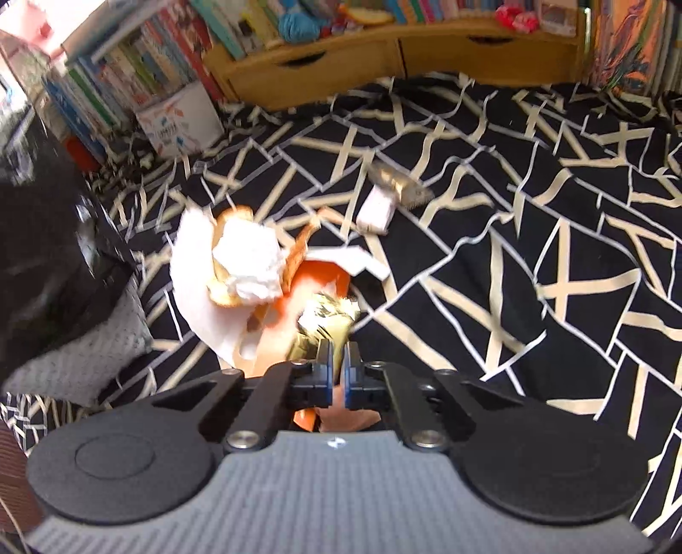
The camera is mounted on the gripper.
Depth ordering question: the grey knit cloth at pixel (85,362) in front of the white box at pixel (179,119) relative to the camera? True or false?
True.

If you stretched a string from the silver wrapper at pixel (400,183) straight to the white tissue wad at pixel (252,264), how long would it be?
Approximately 13.5 cm.

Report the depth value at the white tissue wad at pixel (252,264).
Approximately 19.9 cm.

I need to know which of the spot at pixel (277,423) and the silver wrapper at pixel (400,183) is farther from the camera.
The silver wrapper at pixel (400,183).

